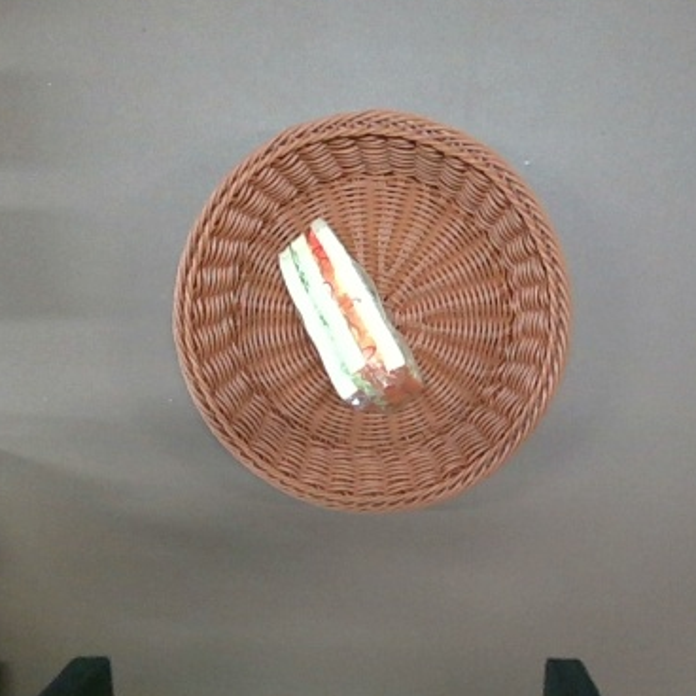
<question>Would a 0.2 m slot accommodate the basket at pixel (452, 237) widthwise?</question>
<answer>nope</answer>
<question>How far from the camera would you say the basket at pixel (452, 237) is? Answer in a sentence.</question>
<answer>It's 0.567 m away.</answer>
